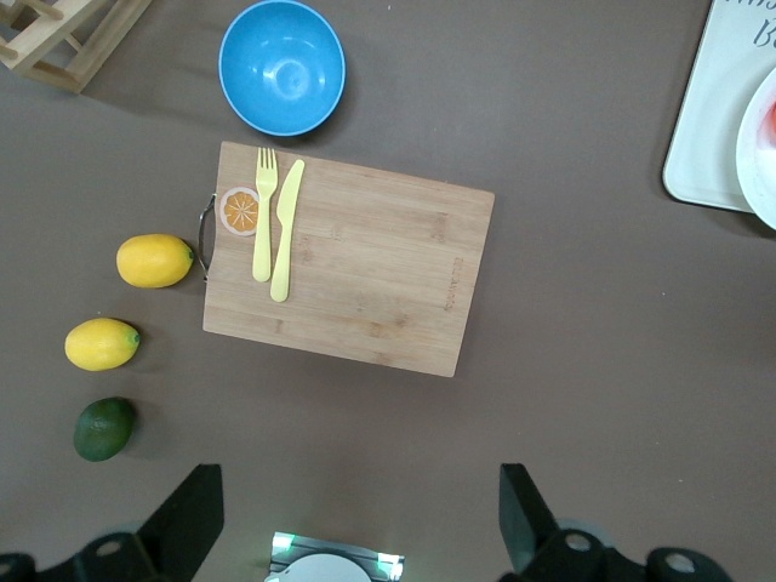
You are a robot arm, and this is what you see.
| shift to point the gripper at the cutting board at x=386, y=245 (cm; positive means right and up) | +0, +9 |
